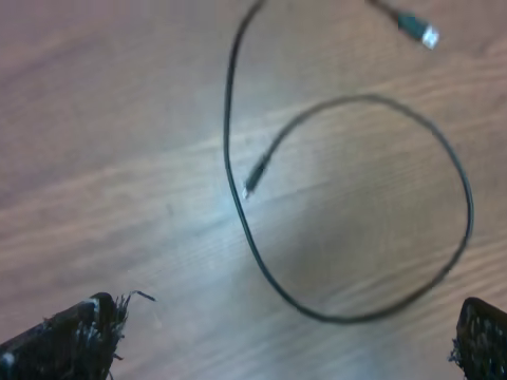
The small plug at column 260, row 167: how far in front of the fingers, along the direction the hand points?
roughly 8.4 inches
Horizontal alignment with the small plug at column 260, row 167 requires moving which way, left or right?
left
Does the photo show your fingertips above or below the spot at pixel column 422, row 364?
above
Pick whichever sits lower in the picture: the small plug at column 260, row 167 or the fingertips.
the fingertips
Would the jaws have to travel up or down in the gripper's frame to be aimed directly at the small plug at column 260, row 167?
down
